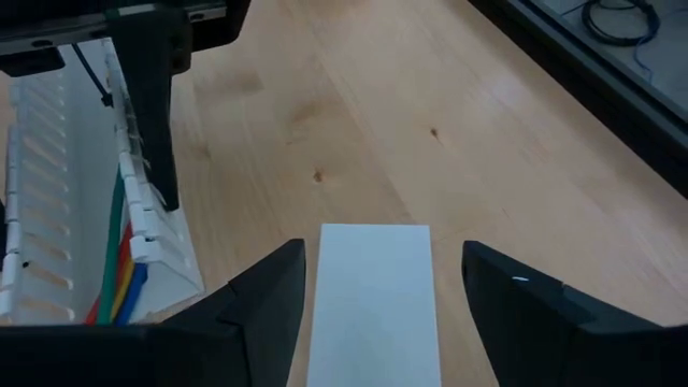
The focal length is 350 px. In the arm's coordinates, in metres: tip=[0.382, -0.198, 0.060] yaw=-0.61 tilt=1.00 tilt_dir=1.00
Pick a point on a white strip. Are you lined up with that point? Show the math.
White strip: at (373, 339)
Spot straight below the gripper: (376, 313)
Gap right in the image ≈ -0.002 m
Gap up in the image ≈ -0.010 m
Image right, in the arm's axes = (cos(yaw), sin(yaw)) = (cos(-0.61), sin(-0.61)) = (0.820, -0.573)
Image up, in the arm's axes = (-sin(yaw), cos(yaw)) = (0.573, 0.820)
Move = gap right × image right + gap up × image up = -0.002 × (0.820, -0.573) + (-0.010) × (0.573, 0.820) = (-0.007, -0.007) m
Goal = tip + move = (0.382, -0.198) + (-0.007, -0.007) = (0.375, -0.205) m
Distance to move = √((-0.007)² + (-0.007)²) = 0.010 m
Lined up (within 0.02 m)? 0.010 < 0.02, so yes
